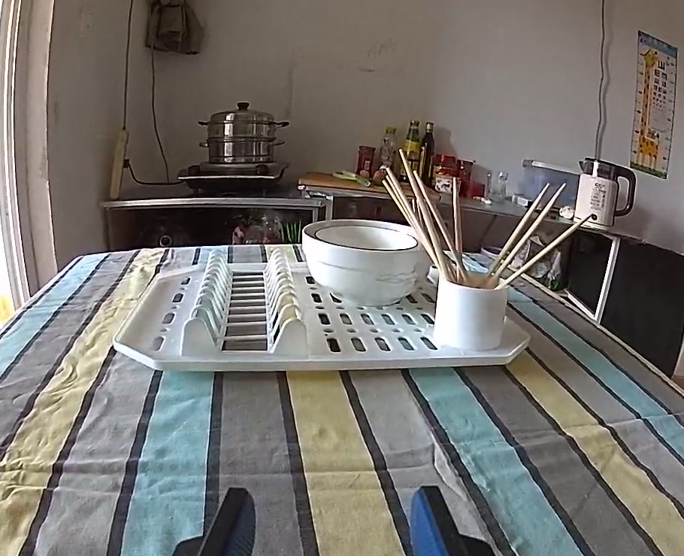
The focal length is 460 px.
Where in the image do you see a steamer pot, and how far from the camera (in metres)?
(243, 138), 1.491 metres

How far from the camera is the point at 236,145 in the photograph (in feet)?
4.90

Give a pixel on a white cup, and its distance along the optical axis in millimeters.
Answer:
(470,312), 405 millimeters

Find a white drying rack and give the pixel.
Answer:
(262, 352)

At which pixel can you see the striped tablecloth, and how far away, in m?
(337, 450), 0.279 m

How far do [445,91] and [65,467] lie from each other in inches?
71.84

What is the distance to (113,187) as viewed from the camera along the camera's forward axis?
137.9cm

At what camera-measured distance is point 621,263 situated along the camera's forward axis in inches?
67.36

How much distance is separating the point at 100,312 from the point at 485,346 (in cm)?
40.8

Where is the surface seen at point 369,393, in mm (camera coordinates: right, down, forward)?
(21, 88, 347)

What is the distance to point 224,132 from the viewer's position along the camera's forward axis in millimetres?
1479

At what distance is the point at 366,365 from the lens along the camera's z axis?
1.211 feet

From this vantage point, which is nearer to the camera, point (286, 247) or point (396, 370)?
point (396, 370)

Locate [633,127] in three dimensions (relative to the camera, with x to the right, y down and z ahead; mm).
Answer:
(1287, -752, 1716)

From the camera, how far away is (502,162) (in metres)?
1.78

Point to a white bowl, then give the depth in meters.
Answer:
(367, 262), 0.464 meters

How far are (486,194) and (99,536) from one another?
172.4 cm

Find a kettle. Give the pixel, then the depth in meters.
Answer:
(604, 190), 1.367 meters

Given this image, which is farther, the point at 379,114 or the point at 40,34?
the point at 379,114

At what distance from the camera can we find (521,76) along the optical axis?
1691 millimetres

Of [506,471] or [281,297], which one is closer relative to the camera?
[506,471]

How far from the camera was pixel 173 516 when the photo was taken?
0.21 meters

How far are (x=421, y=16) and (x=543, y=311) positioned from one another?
1.55 meters
